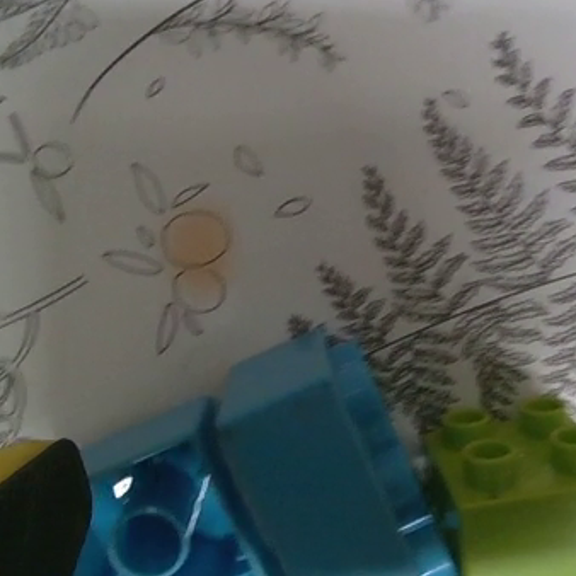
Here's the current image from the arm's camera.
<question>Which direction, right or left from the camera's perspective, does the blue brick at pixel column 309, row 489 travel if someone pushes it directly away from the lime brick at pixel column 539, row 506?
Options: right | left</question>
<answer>left</answer>
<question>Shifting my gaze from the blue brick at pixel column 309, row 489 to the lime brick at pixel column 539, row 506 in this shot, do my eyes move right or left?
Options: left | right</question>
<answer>right</answer>
